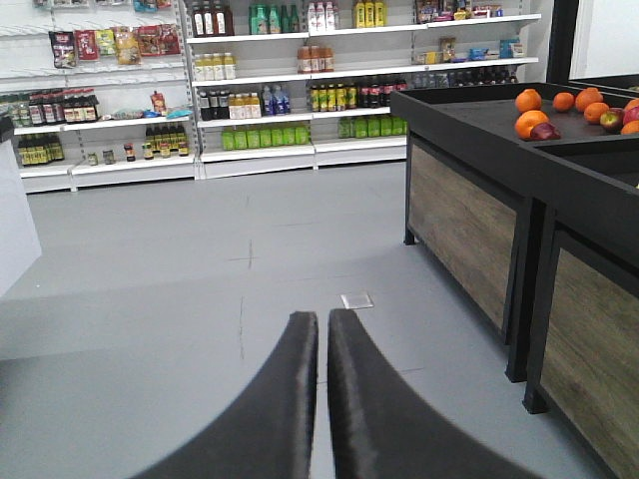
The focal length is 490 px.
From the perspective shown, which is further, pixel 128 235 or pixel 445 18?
pixel 445 18

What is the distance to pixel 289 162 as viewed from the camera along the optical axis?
4024mm

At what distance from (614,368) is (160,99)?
3.79 meters

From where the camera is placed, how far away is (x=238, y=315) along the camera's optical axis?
1994 millimetres

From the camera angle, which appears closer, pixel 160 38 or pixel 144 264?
pixel 144 264

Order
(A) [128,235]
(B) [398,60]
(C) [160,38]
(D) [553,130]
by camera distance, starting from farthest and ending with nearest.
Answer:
(B) [398,60], (C) [160,38], (A) [128,235], (D) [553,130]

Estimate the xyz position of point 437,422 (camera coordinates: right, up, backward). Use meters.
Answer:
(0.017, -0.029, -0.071)

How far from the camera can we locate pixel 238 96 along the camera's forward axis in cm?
390.8

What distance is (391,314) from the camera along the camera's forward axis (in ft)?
6.34

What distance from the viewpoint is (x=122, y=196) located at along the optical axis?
365.3 cm

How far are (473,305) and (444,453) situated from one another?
70.71 inches

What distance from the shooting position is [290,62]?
413.1 centimetres

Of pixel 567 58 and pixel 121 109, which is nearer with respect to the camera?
pixel 567 58

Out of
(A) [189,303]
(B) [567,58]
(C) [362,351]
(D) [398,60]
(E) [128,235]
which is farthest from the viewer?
(D) [398,60]

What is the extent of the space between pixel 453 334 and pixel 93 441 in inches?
47.36

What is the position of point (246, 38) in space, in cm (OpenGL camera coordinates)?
(-54.0, 138.0, -370.8)

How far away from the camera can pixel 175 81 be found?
4.05 metres

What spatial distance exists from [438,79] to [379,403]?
4377mm

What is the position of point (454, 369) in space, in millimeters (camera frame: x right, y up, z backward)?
(439, -474, -1602)

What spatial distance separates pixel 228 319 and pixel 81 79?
9.495 feet

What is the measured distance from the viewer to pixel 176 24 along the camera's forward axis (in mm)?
3896

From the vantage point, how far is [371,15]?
3895 mm

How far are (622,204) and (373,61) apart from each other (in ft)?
11.79
